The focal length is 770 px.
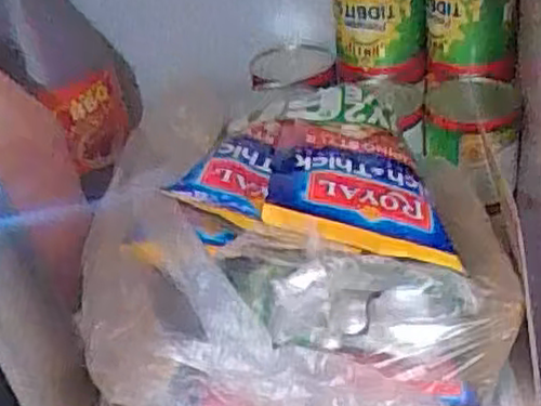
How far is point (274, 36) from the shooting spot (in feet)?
3.500

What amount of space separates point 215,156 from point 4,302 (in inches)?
7.28

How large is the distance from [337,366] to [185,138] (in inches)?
11.14

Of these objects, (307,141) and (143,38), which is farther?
(143,38)

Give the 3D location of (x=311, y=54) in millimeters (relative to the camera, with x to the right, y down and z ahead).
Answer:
(51, -180, 961)

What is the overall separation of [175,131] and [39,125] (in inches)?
4.82

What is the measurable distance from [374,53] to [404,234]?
346 mm

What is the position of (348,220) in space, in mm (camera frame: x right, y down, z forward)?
(58, 13, 568)

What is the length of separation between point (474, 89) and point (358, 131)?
0.227 meters

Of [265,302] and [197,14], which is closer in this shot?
[265,302]

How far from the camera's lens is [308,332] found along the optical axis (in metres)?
0.552

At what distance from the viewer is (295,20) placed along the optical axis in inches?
40.41

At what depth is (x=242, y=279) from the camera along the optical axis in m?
0.565

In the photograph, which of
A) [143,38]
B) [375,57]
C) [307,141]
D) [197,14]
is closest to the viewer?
[307,141]

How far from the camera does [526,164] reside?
0.774 metres

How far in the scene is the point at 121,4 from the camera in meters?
1.321

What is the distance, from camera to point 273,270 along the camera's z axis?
554 mm

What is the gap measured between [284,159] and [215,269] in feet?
0.460

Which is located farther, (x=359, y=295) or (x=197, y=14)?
(x=197, y=14)

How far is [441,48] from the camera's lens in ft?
2.736

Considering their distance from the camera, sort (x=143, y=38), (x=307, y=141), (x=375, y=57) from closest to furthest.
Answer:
(x=307, y=141) < (x=375, y=57) < (x=143, y=38)

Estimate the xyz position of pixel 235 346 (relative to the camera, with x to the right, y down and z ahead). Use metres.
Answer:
(-0.023, 0.094, 0.507)

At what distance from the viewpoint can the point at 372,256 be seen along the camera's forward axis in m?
0.556
